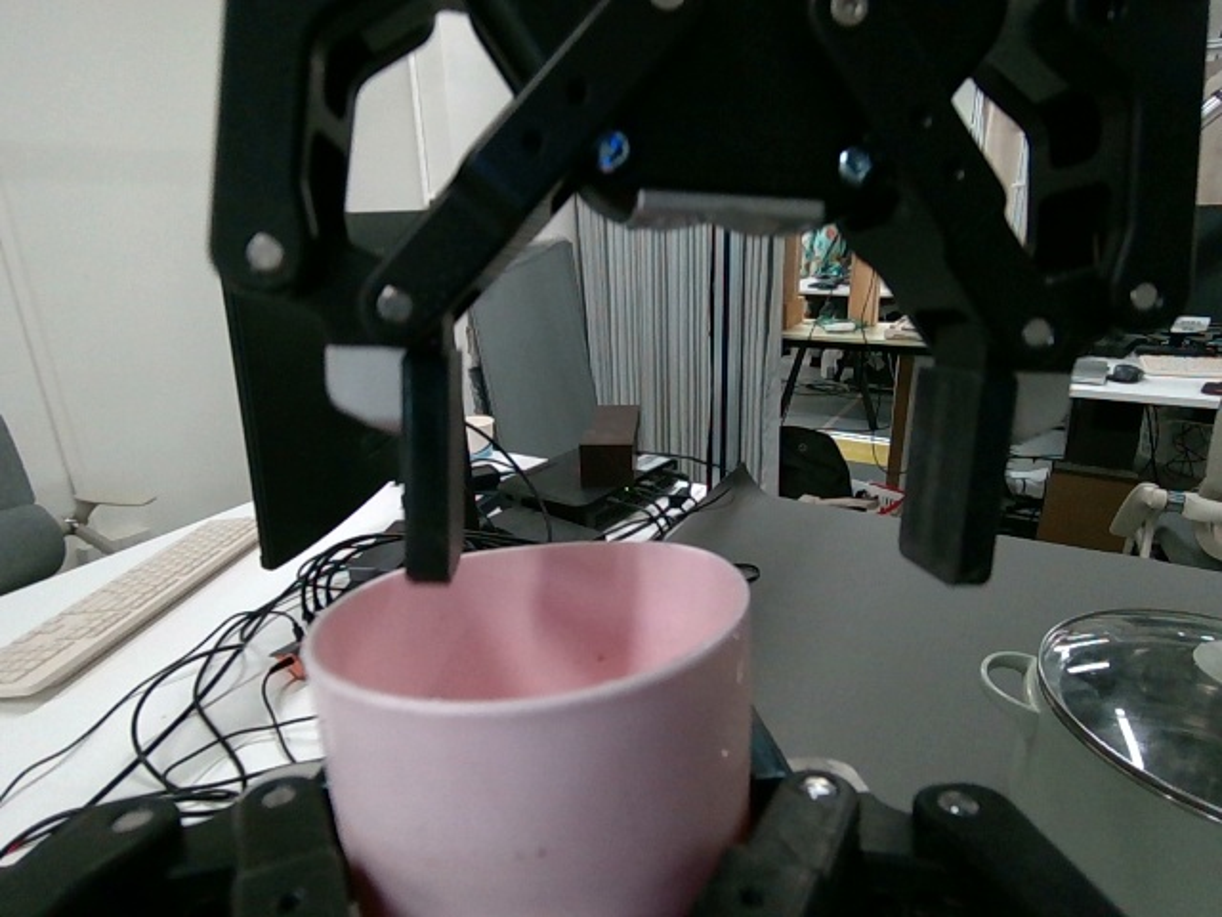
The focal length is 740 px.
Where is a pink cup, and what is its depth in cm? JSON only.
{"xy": [537, 717], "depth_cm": 8.3}
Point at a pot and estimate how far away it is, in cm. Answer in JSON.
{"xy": [1114, 711], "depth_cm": 46.4}
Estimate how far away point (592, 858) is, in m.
0.088
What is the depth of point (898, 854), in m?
0.104
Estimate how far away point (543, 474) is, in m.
1.201
